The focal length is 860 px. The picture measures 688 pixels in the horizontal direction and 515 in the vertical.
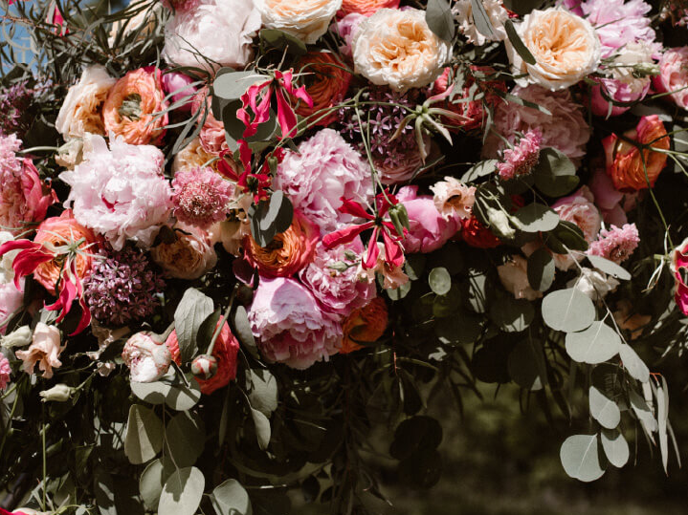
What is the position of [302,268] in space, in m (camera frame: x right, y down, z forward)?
(-0.05, 0.01, 1.06)

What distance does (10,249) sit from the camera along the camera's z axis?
1023 millimetres

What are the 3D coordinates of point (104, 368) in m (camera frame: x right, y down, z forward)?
(-0.29, 0.13, 1.03)

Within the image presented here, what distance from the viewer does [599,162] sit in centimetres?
118

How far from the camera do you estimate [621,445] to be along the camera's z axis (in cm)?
106

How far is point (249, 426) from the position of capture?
116 cm

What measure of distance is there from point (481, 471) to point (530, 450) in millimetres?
1686

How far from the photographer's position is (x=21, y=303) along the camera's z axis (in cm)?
109

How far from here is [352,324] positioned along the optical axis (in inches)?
44.8

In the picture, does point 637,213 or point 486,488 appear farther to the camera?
point 486,488

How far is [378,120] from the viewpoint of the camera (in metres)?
1.08

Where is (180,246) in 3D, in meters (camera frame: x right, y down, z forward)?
(-0.20, -0.01, 1.07)

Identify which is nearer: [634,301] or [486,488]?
[634,301]

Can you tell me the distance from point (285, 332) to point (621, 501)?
1811 cm

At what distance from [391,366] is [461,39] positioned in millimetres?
482

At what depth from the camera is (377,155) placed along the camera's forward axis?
3.65 feet

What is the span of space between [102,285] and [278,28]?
38 cm

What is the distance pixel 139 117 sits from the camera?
1.12m

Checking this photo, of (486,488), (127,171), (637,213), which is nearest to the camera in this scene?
(127,171)

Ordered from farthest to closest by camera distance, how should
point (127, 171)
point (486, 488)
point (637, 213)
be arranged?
point (486, 488) → point (637, 213) → point (127, 171)

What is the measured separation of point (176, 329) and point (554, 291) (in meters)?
0.47

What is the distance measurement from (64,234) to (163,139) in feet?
0.64

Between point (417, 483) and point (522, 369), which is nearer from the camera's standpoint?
point (522, 369)
